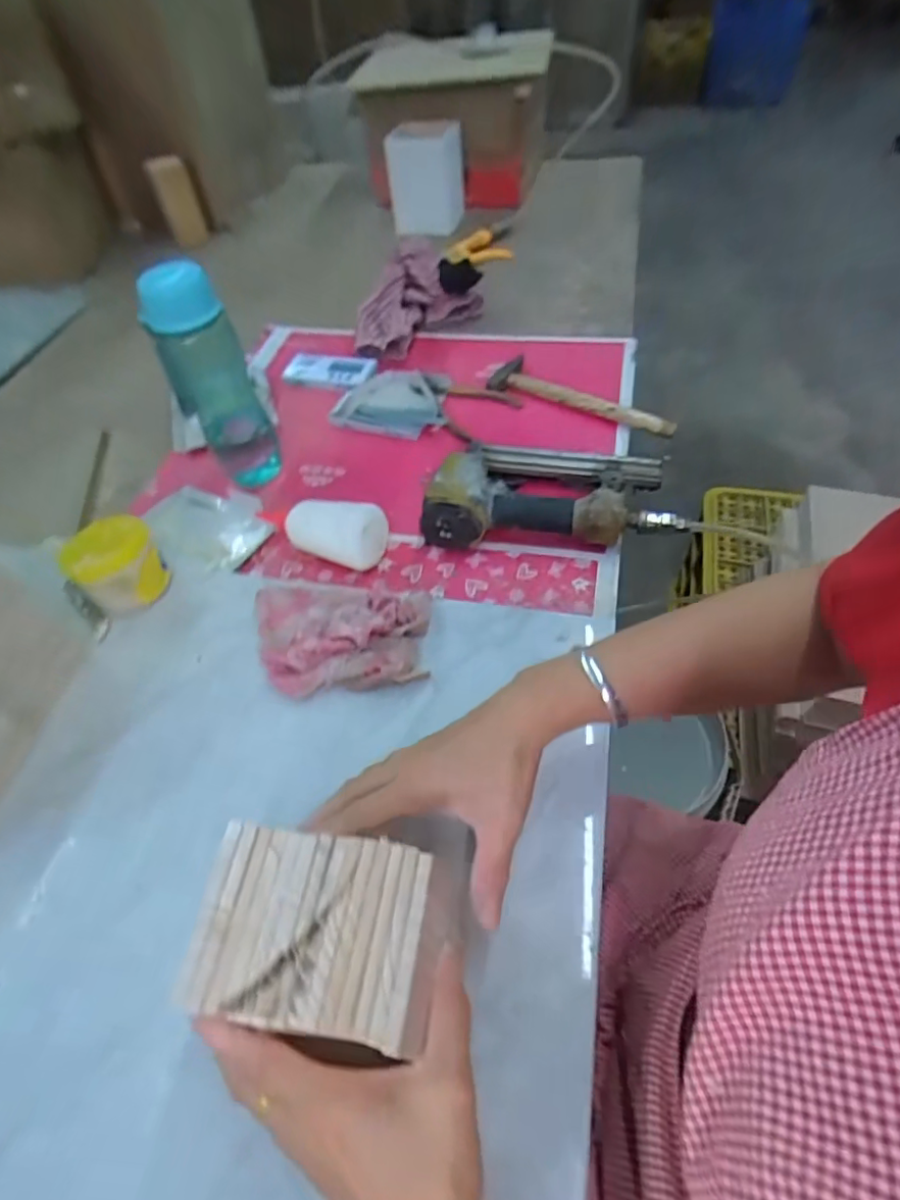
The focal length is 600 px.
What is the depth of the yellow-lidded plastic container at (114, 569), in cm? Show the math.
Edges: (93, 521), (135, 610)
Actual size: about 9.4 cm
Size in pixels = sqrt((135 - 93)^2 + (610 - 521)^2) = 98 px
Depth = focal length * actual size / size in pixels = 600 * 9.4 / 98 = 57.6 cm
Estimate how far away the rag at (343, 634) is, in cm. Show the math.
Edges: (257, 625), (427, 630)
Actual size: about 15.2 cm
Size in pixels = sqrt((427 - 257)^2 + (630 - 625)^2) = 170 px
Depth = focal length * actual size / size in pixels = 600 * 15.2 / 170 = 53.6 cm
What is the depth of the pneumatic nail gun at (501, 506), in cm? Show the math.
Edges: (419, 531), (680, 526)
Actual size: about 27.1 cm
Size in pixels = sqrt((680 - 419)^2 + (531 - 526)^2) = 261 px
Depth = focal length * actual size / size in pixels = 600 * 27.1 / 261 = 62.3 cm
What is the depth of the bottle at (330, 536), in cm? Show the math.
Edges: (287, 513), (388, 545)
Actual size: about 10.8 cm
Size in pixels = sqrt((388 - 287)^2 + (545 - 513)^2) = 106 px
Depth = focal length * actual size / size in pixels = 600 * 10.8 / 106 = 61.1 cm
